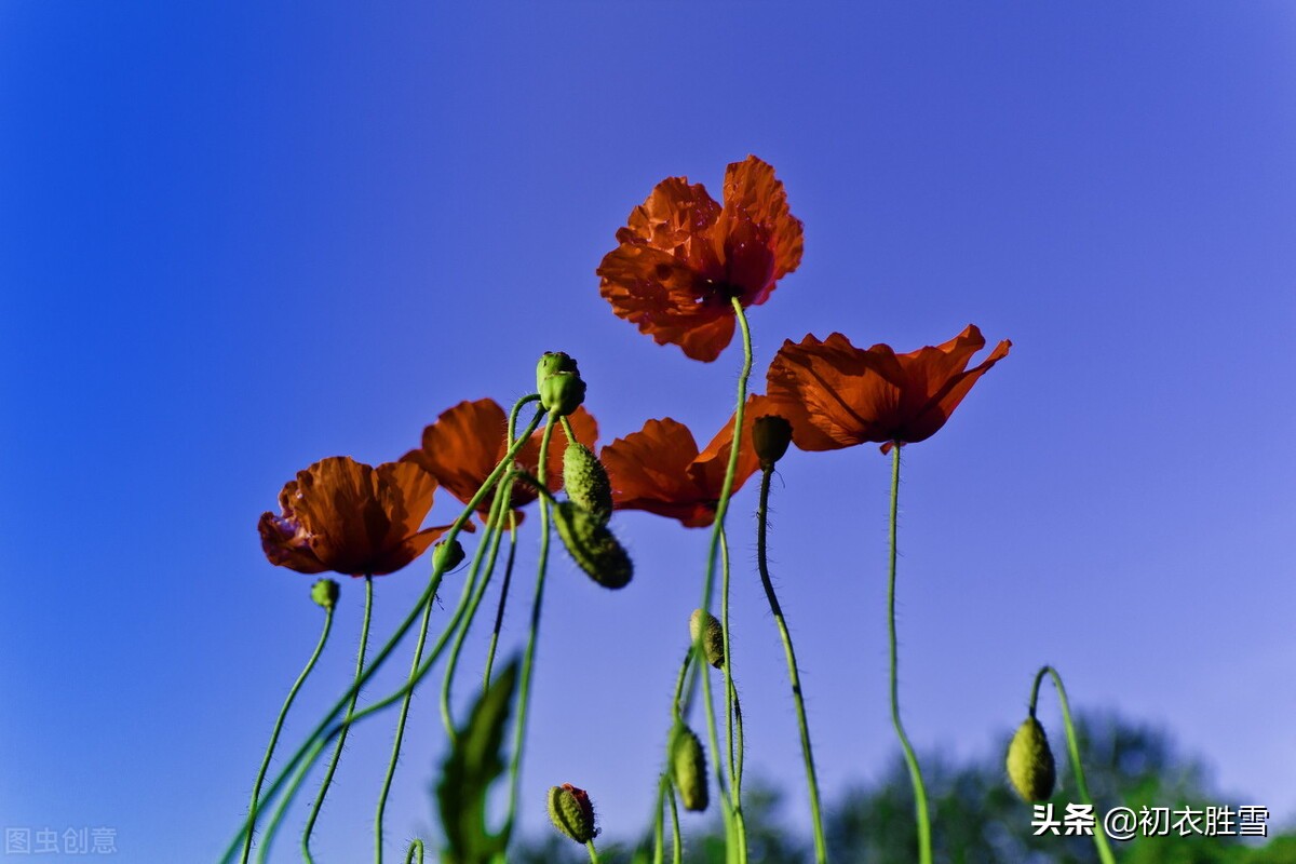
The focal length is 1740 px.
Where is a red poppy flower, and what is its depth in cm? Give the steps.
Position in the image: (873, 389)
Edge pixels: (771, 400), (1007, 352)
Span in pixels = √((1007 - 771)² + (400 - 352)²) = 241 px
True span ≈ 7.4 cm
Distance = focal length × true span / span in pixels = 1740 × 7.4 / 241 = 53.4 cm
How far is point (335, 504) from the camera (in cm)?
54.4
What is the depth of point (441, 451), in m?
0.519
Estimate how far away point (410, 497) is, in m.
0.555
